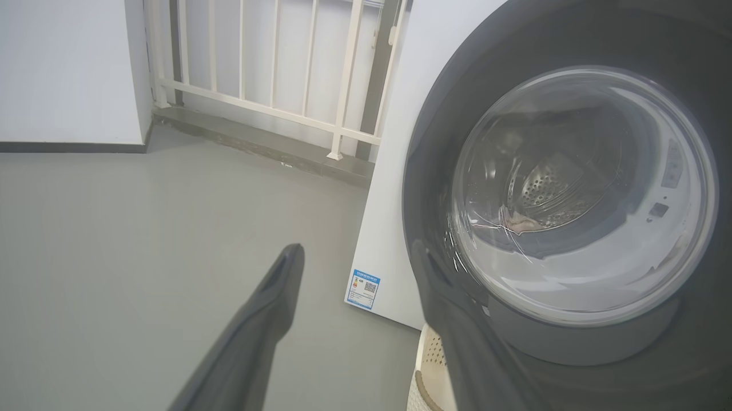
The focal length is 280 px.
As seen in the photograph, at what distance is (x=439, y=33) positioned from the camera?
1.385 feet

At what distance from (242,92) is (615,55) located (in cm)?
146.1

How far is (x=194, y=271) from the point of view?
2.317 feet

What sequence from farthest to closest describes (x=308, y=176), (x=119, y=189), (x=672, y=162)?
(x=308, y=176) > (x=119, y=189) > (x=672, y=162)

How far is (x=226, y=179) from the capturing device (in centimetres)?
117.9

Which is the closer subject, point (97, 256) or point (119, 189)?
point (97, 256)

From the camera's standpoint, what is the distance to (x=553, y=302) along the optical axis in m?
0.53

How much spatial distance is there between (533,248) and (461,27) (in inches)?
16.45

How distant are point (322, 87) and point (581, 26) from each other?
42.59 inches

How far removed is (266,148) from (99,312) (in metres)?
1.01

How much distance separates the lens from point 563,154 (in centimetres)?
46.7

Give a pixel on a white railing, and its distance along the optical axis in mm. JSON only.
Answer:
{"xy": [275, 68], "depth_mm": 1311}

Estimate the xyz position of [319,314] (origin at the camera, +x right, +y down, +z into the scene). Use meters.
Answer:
(-0.108, 0.279, 0.661)

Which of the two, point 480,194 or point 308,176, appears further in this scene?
point 308,176

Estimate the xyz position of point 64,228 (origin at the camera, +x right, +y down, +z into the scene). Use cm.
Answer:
(-85.4, 8.8, 74.9)

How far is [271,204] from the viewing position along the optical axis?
3.515 ft

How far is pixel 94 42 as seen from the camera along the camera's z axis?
1.04m

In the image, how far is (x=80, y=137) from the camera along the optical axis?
45.35 inches
